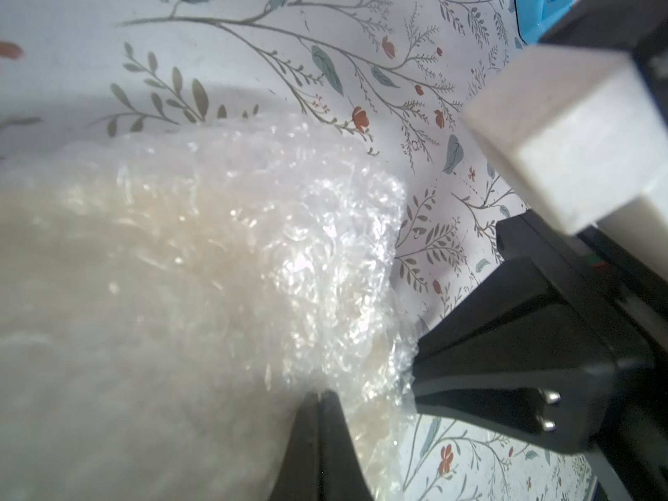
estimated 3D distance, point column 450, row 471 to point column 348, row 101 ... 7.7 in.
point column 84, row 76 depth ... 3.0 in.
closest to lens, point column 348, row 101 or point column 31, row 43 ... Point column 31, row 43.
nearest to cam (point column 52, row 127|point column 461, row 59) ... Point column 52, row 127.
